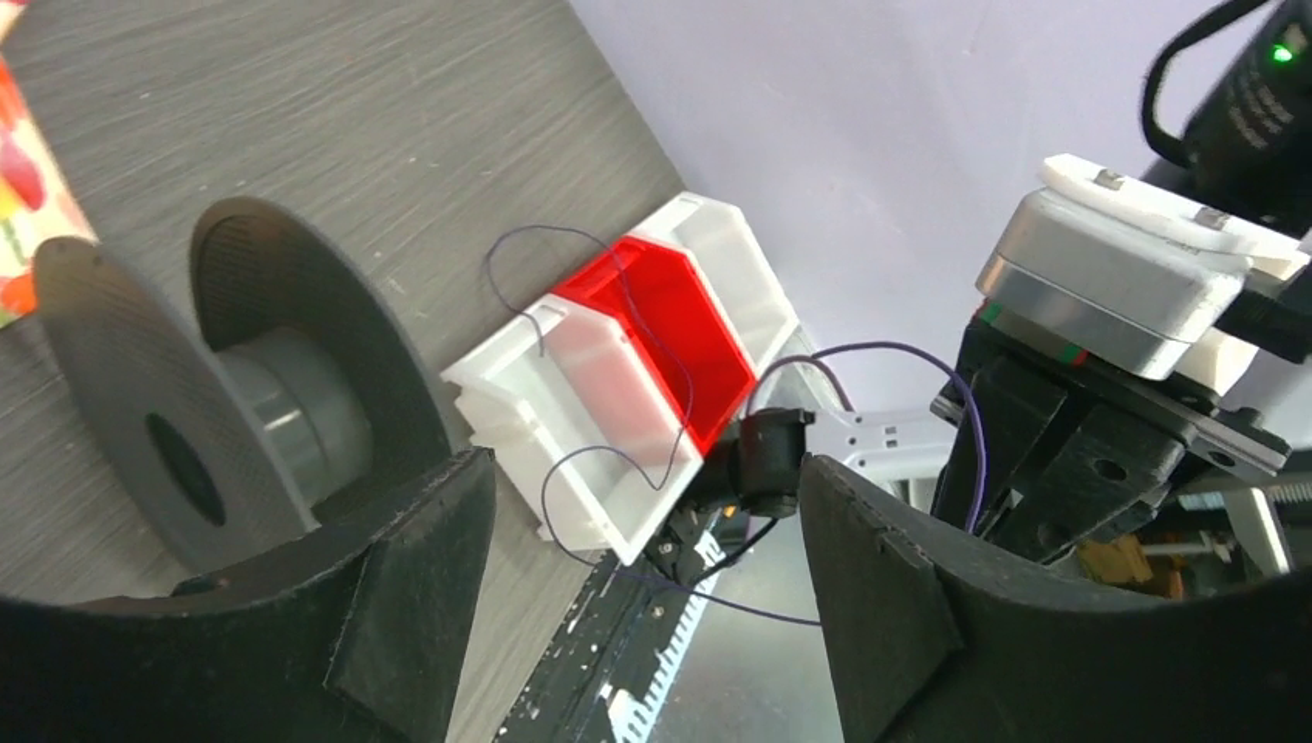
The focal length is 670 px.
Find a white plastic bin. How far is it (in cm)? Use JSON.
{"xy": [695, 225], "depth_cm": 70.7}
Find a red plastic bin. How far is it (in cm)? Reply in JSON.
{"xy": [676, 328], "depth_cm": 63.7}
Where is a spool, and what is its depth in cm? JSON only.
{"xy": [266, 455], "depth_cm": 21.1}
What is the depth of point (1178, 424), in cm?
16.5
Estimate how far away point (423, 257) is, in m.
0.49
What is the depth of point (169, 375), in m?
0.23
